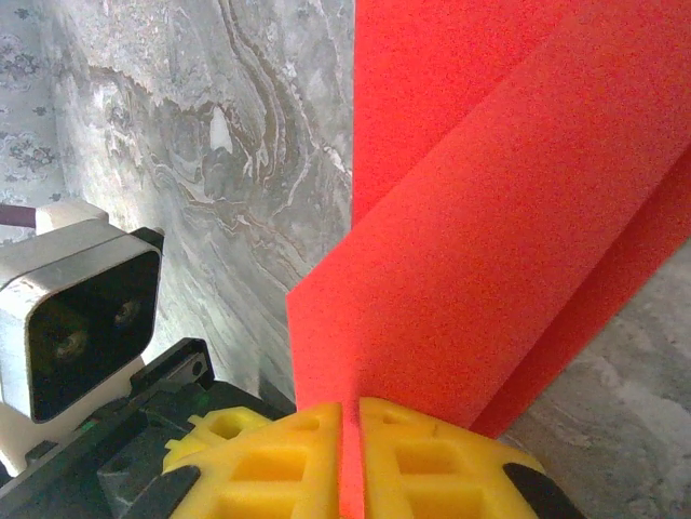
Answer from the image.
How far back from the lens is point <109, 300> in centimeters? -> 11.2
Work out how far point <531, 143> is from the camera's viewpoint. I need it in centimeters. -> 6.2
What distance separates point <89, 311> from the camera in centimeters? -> 10.7
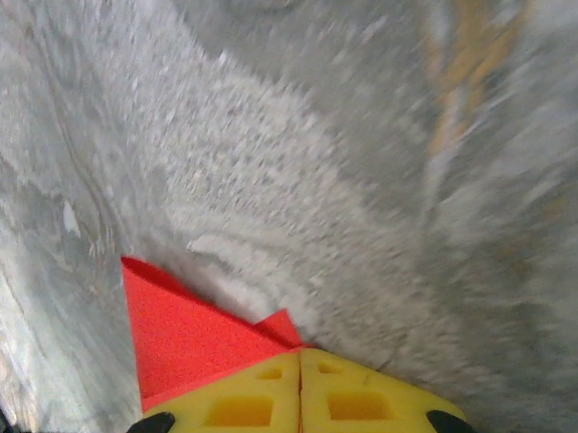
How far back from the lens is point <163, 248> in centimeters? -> 13.6
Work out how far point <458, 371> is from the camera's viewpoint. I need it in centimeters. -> 6.8
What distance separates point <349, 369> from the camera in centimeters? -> 7.8
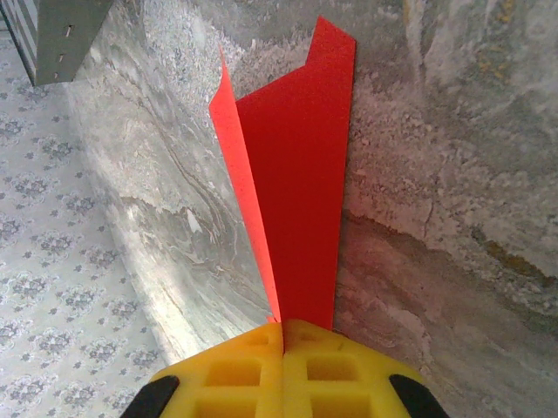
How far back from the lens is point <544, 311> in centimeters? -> 7.0
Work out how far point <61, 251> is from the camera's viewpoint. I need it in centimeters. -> 64.5
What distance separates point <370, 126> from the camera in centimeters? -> 8.8
